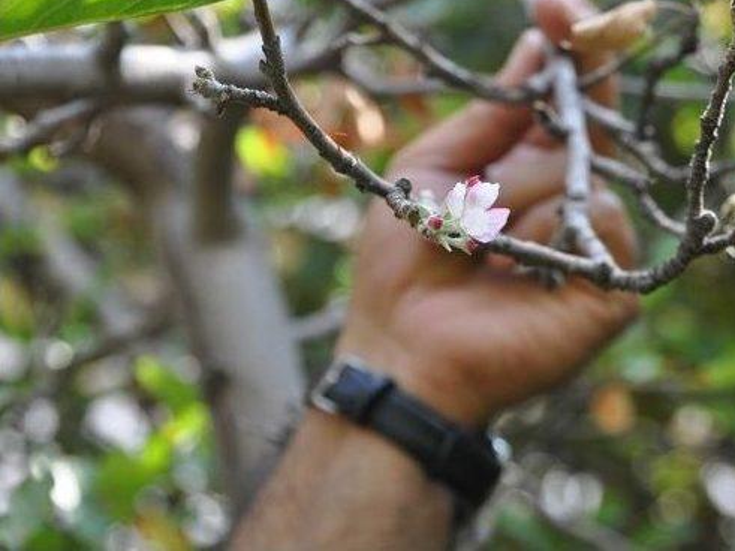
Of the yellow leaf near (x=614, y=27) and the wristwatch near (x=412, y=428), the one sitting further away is the wristwatch.
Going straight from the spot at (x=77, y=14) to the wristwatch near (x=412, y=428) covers 28.4 cm.
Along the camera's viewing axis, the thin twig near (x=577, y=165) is 66.8 cm out.
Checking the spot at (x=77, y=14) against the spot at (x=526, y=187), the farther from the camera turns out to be the spot at (x=526, y=187).
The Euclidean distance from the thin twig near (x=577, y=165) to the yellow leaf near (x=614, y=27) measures 4.6 cm.
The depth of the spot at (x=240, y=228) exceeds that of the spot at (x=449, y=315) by 16.2 cm.
